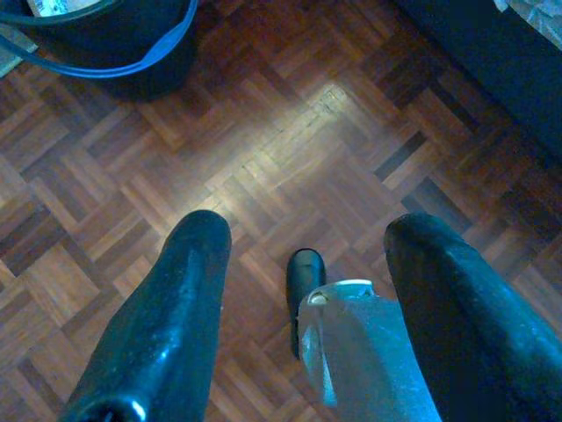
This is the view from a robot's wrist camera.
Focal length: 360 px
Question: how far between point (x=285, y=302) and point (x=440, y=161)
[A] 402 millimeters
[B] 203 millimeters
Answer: A

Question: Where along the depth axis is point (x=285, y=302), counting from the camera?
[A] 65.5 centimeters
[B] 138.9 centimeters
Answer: A

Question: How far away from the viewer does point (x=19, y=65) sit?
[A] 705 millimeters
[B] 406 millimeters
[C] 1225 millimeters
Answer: A

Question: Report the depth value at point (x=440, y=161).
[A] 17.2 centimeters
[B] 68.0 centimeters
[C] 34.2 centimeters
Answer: B

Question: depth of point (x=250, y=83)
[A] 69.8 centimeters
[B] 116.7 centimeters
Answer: A

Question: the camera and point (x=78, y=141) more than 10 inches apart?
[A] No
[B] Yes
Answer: B

